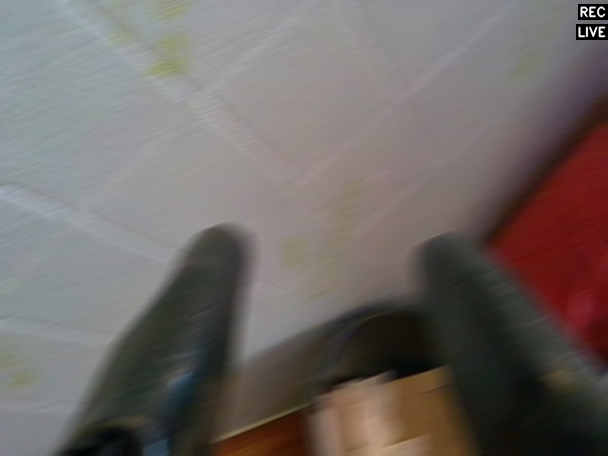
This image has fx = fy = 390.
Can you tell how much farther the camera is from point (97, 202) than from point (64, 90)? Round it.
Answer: 5 centimeters.
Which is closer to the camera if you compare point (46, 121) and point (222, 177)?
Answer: Point (46, 121).
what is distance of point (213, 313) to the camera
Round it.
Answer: 7 centimeters.
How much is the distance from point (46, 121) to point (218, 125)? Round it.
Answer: 10 centimeters.
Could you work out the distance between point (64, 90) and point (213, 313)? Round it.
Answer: 21 centimeters.
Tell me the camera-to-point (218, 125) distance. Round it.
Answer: 27 centimeters.
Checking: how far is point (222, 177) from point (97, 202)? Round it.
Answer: 9 centimeters.
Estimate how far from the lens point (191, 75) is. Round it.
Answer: 24 centimeters.
